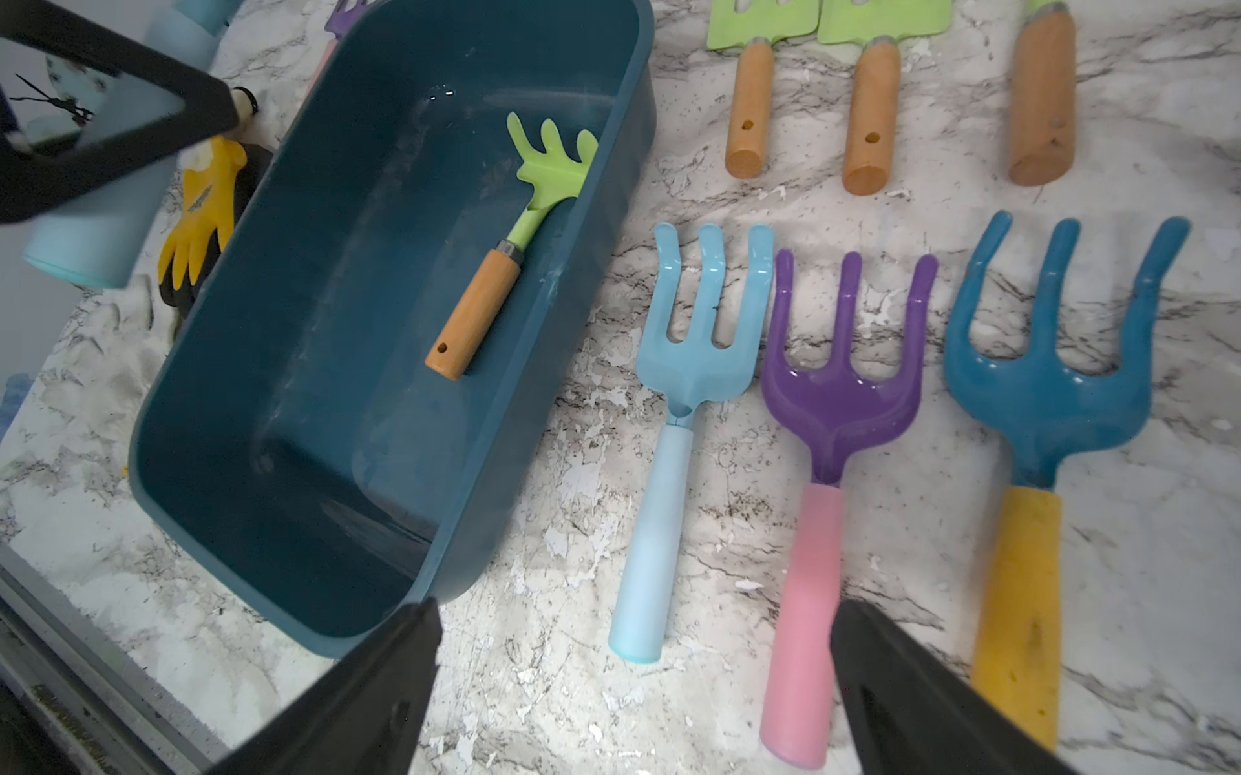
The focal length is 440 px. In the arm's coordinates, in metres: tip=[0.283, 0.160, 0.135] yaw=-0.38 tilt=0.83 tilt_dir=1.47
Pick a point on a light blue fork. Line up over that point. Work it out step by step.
Light blue fork: at (695, 372)
Where the gripper would land: (701, 583)
Offset right in the image ~ 0.002 m
Offset up in the image ~ 0.099 m
Image right, in the arm's axes = (cos(yaw), sin(yaw)) = (cos(-0.38), sin(-0.38)) = (0.929, -0.371)
Image up, in the arm's axes = (-sin(yaw), cos(yaw)) = (0.371, 0.929)
Move = offset right * image right + offset up * image up = 0.002 * (0.929, -0.371) + 0.099 * (0.371, 0.929) = (0.039, 0.091) m
Goal = tip + move = (0.283, 0.160) + (0.039, 0.091) = (0.322, 0.251) m
Distance to move = sqrt(0.039**2 + 0.091**2) = 0.099 m
Lined up before moving (within 0.02 m)? 0.099 >= 0.02, so no
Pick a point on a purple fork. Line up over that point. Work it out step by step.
Purple fork: at (847, 413)
Where the gripper would land: (701, 583)
Offset right in the image ~ 0.072 m
Offset up in the image ~ 0.073 m
Image right, in the arm's axes = (cos(yaw), sin(yaw)) = (cos(-0.38), sin(-0.38)) = (0.929, -0.371)
Image up, in the arm's axes = (-sin(yaw), cos(yaw)) = (0.371, 0.929)
Move = offset right * image right + offset up * image up = 0.072 * (0.929, -0.371) + 0.073 * (0.371, 0.929) = (0.094, 0.041) m
Goal = tip + move = (0.283, 0.160) + (0.094, 0.041) = (0.377, 0.201) m
Distance to move = sqrt(0.094**2 + 0.041**2) = 0.103 m
Lined up before moving (within 0.02 m)? 0.103 >= 0.02, so no
